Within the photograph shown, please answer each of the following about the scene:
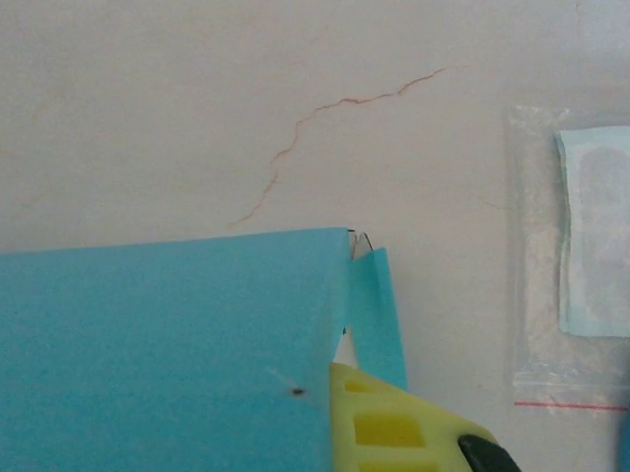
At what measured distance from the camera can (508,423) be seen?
0.176 metres

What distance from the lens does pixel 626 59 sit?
19.4 cm

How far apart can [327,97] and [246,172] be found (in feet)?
0.170

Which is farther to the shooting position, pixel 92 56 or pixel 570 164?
pixel 92 56

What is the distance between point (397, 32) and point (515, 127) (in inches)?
2.80

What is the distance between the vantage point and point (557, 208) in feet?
0.614

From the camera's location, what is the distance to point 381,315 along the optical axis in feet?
0.616

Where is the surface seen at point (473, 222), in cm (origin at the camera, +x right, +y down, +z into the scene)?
(6.9, -0.6, 19.0)

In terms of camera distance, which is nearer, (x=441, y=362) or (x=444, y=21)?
(x=441, y=362)

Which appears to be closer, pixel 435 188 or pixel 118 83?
pixel 435 188

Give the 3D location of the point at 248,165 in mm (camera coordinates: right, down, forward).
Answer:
(-31, -33, 204)

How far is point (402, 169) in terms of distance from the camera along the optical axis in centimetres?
19.6

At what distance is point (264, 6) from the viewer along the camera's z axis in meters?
0.216

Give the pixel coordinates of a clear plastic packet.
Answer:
(598, 265)

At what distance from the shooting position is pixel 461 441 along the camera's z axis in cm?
6.3

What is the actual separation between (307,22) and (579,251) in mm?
162

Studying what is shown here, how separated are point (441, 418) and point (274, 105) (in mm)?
169

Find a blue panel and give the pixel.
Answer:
[140,364]

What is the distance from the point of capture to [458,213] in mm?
191
